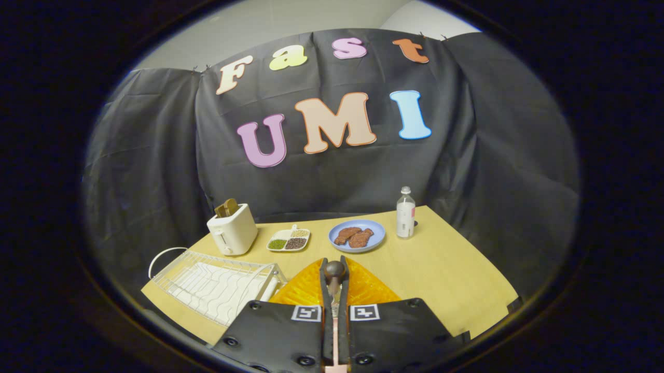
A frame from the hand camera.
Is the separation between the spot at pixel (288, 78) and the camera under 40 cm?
No
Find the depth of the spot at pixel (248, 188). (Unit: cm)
89.1 cm or so.
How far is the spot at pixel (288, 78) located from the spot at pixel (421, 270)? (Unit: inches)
Estimated: 43.5 in.
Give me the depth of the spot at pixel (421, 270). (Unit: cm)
Estimated at 37.1 cm.
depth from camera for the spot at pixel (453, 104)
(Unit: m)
It's about 0.616 m away.
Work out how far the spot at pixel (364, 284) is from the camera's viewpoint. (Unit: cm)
Around 9.6 cm.
